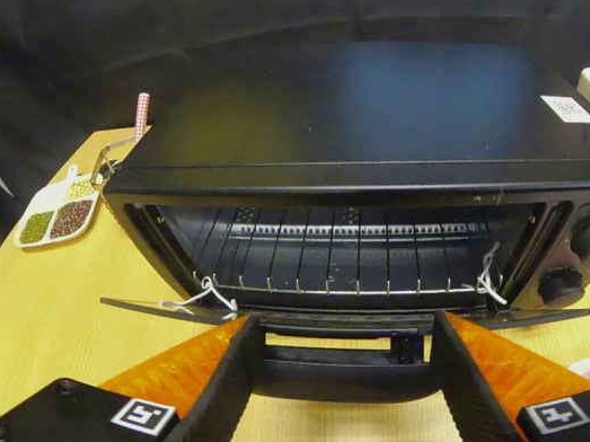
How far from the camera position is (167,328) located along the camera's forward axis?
30.1 centimetres

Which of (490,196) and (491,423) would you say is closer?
(491,423)

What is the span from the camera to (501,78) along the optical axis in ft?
0.715

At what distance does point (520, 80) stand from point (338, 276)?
0.727 feet

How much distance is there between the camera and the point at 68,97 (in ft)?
1.909

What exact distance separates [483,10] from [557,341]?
55.3 centimetres

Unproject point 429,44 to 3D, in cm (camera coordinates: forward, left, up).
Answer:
(27.9, -12.0, 18.5)

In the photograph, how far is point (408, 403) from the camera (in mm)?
229

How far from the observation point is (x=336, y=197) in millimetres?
160

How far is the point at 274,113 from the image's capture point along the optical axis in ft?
0.709

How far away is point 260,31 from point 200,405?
1.857 feet

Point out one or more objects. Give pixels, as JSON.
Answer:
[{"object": "open toaster oven", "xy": [345, 214]}]

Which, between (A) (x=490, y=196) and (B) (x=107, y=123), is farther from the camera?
(B) (x=107, y=123)

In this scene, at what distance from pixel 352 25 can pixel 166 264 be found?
47.5cm

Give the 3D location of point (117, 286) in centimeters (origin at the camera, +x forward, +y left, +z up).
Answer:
(33.9, 18.5, -8.3)

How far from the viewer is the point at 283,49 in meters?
0.514

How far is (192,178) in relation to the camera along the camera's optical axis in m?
0.179
